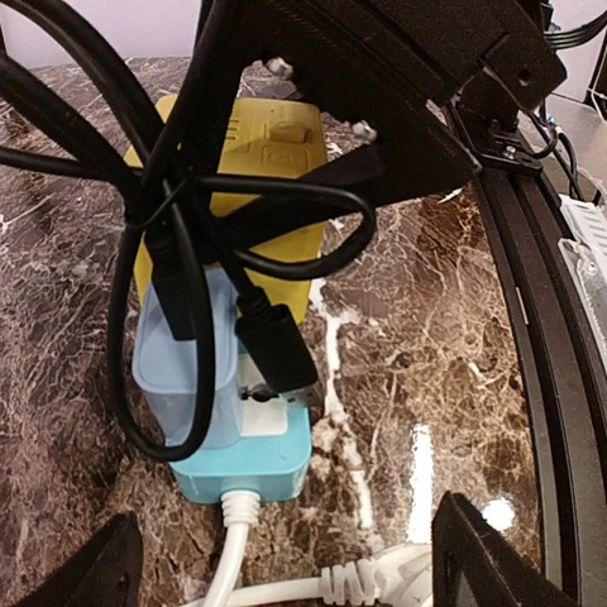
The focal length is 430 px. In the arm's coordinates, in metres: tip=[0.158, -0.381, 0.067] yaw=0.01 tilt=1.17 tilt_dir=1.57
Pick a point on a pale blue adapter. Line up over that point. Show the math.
Pale blue adapter: at (256, 449)
Going straight down, the gripper lands at: (267, 569)
Error right in the image ≈ -0.004 m
Error up in the image ≈ 0.035 m
Image right, in the arm's axes = (cos(yaw), sin(yaw)) = (cos(0.01), sin(0.01)) = (1.000, 0.010)
Image up, in the arm's axes = (-sin(yaw), cos(yaw)) = (-0.010, 1.000)
Move = error right × image right + error up × image up = -0.004 × (1.000, 0.010) + 0.035 × (-0.010, 1.000) = (-0.004, 0.035) m
Target = tip + move = (0.158, -0.381) + (-0.004, 0.035) = (0.154, -0.346) m
Length of the move = √((-0.004)² + 0.035²) = 0.035 m
Lined up before moving (within 0.02 m)? 0.035 ≥ 0.02, so no
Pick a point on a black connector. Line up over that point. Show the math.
Black connector: at (267, 331)
Going straight down, the gripper lands at: (267, 569)
Error right in the image ≈ -0.001 m
Error up in the image ≈ 0.047 m
Image right, in the arm's axes = (cos(yaw), sin(yaw)) = (cos(0.01), sin(0.01)) = (1.000, 0.010)
Image up, in the arm's axes = (-sin(yaw), cos(yaw)) = (-0.010, 1.000)
Move = error right × image right + error up × image up = -0.001 × (1.000, 0.010) + 0.047 × (-0.010, 1.000) = (-0.001, 0.047) m
Target = tip + move = (0.158, -0.381) + (-0.001, 0.047) = (0.157, -0.334) m
Length of the move = √((-0.001)² + 0.047²) = 0.047 m
Lined up before moving (within 0.02 m)? 0.047 ≥ 0.02, so no
